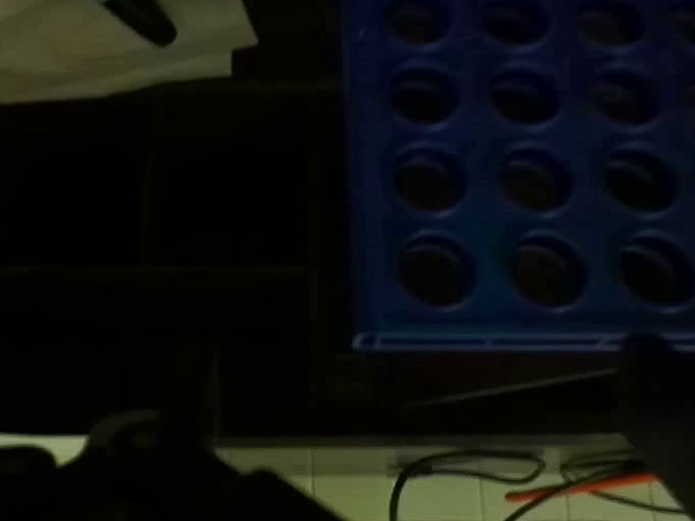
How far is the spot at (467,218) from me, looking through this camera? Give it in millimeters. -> The estimated depth of the spot at (467,218) from the camera is 251 millimeters.
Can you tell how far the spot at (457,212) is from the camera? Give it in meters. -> The distance from the camera to the spot at (457,212) is 0.251 meters.
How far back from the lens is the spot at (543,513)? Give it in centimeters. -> Along the camera's viewing axis, the spot at (543,513) is 72.0 centimeters out.
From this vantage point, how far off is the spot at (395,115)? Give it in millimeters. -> In this image, the depth of the spot at (395,115) is roughly 262 millimeters.
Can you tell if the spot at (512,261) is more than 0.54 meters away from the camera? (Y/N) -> N.
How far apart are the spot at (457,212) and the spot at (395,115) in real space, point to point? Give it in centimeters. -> The spot at (457,212) and the spot at (395,115) are 4.1 centimeters apart.
